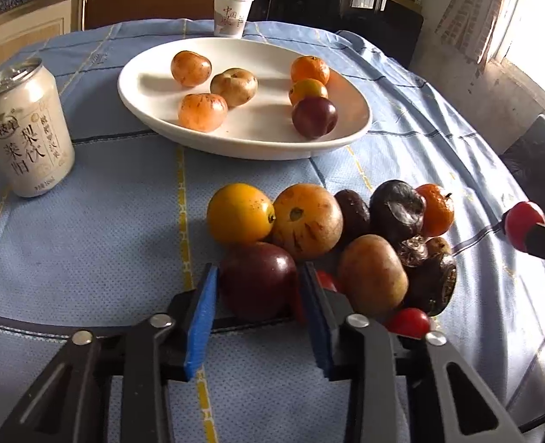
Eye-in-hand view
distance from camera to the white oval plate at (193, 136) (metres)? 0.158 m
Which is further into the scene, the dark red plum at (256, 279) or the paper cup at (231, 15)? the paper cup
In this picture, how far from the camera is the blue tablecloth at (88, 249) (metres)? 0.135 m
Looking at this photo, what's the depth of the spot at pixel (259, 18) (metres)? 1.009 m
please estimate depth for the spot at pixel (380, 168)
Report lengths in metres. 0.247 m
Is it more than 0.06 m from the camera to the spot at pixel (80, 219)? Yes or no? yes
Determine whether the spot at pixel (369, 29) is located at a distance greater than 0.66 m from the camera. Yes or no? yes
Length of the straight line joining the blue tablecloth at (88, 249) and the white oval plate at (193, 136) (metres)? 0.098 m
